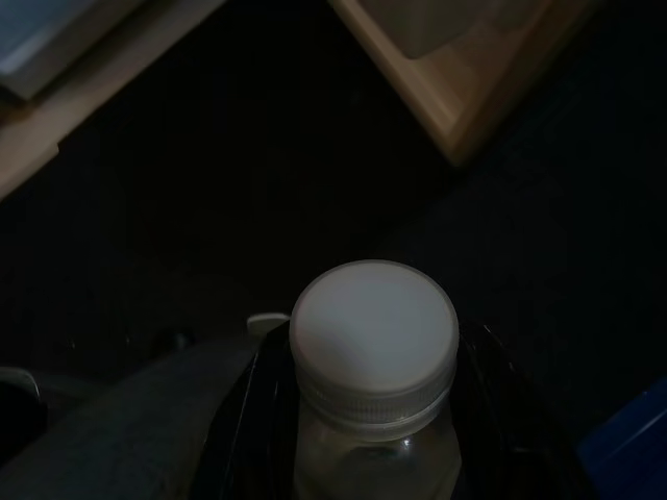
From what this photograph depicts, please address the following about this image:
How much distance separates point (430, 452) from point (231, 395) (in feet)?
0.162

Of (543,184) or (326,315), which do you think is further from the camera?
(543,184)

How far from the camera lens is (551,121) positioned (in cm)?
57.7

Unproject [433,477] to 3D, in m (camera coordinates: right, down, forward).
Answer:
(0.022, 0.052, 0.095)

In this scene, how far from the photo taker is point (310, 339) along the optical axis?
0.260ft

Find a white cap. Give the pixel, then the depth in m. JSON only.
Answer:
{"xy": [373, 334], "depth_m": 0.079}

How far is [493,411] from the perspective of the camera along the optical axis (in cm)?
6.8

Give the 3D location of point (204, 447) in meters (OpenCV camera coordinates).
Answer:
(-0.023, 0.036, 0.074)

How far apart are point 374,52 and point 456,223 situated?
25.5 cm

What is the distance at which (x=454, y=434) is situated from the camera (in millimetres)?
90

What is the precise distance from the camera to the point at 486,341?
0.078 metres

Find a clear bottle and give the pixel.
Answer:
(373, 457)

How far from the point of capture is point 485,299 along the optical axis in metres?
0.563

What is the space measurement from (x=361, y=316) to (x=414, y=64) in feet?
1.788

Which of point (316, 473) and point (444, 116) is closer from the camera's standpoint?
point (316, 473)

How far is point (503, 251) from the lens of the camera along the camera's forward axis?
56.4 centimetres

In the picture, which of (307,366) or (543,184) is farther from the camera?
(543,184)

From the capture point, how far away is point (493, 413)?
6.8 centimetres
